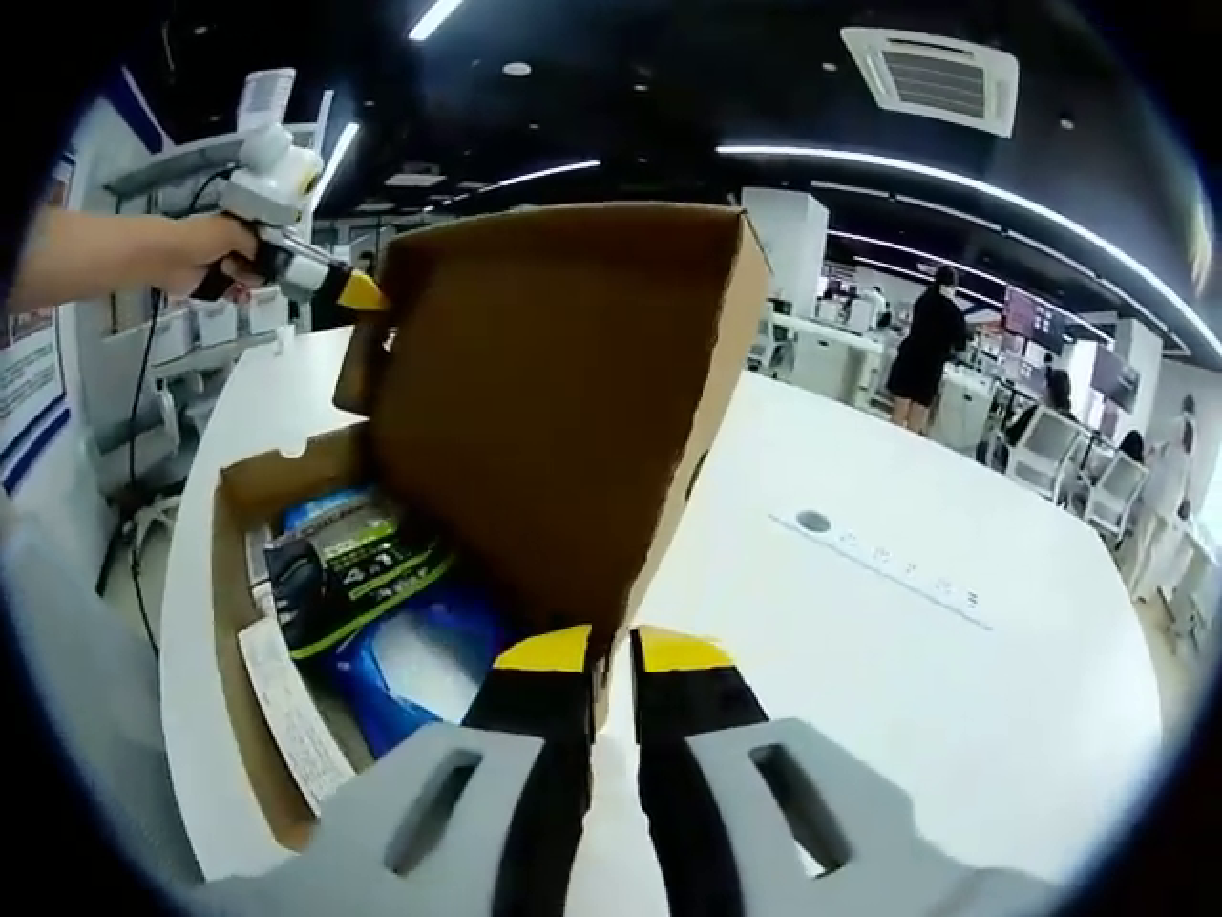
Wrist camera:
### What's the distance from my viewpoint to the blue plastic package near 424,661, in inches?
Maybe 6.1 inches.

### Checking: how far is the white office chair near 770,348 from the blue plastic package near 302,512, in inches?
roughly 126.5 inches

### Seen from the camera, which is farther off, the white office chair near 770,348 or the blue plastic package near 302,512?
My answer is the white office chair.

